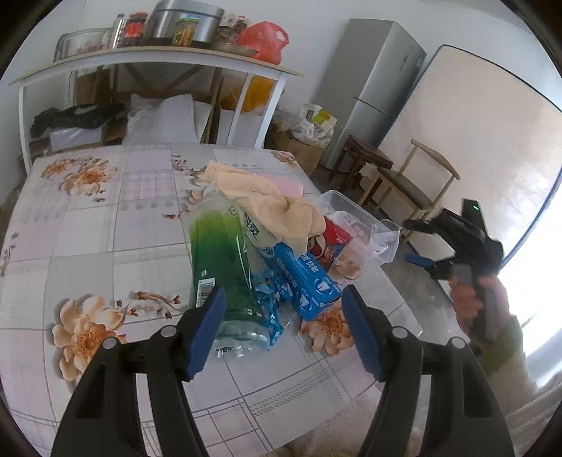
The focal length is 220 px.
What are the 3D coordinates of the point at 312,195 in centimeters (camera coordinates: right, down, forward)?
(6.5, -8.7, 44.3)

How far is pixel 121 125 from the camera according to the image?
72.2 cm

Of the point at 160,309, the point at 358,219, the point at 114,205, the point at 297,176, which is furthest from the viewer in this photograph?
the point at 297,176

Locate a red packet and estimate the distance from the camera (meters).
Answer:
[332,242], 0.259 meters

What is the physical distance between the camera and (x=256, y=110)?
1412 mm

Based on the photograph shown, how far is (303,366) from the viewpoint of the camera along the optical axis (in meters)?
0.19

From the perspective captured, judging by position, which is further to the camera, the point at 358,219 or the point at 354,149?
the point at 354,149

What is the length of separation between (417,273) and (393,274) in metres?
0.27

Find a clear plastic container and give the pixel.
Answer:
(357, 213)

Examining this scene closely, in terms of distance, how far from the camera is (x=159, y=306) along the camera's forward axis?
0.18 m

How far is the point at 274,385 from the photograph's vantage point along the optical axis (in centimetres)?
16.7

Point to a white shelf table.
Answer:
[157,56]

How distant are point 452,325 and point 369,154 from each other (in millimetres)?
1272

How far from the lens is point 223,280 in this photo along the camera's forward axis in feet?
0.54

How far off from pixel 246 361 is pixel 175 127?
1.20 metres

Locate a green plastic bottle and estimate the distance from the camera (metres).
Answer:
(218, 260), 0.177 metres

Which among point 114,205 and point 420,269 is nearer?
point 114,205

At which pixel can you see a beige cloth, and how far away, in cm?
[266, 201], 24.1 cm

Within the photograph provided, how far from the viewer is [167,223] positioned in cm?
26.4

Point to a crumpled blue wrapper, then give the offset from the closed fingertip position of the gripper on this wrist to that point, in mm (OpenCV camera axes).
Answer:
(271, 305), offset (-9, 29, 67)

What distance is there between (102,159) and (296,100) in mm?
1949

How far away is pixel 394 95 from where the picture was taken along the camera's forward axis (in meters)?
1.39

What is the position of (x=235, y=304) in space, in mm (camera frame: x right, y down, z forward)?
(-33, 48, 148)
